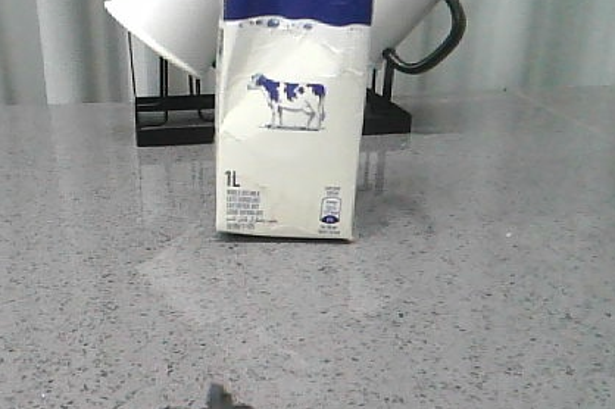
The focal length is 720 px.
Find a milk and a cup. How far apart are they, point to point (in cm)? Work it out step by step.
Milk: pixel (293, 55), depth ≈ 34.6 cm
Cup: pixel (168, 5), depth ≈ 50.5 cm
Offset across the image ≈ 10.9 cm
Depth offset = 50.5 − 34.6 = 15.9 cm
Distance = √(offset across the image² + depth offset²) = √(10.9² + 15.9²) = 19.3 cm
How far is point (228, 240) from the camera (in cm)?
39.9
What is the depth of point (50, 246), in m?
0.398
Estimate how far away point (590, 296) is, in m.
0.327
